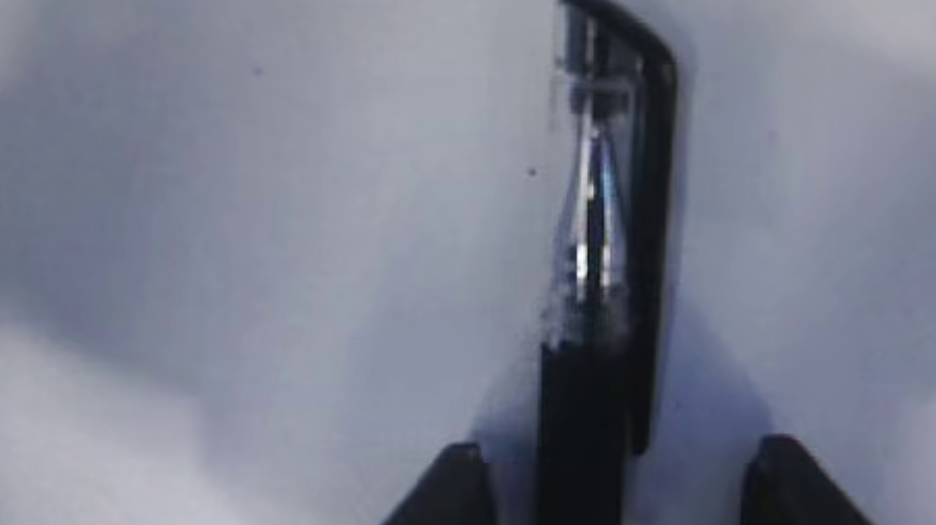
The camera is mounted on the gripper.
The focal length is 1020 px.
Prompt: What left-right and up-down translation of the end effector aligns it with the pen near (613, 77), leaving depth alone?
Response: right 0.1 centimetres, up 4.7 centimetres

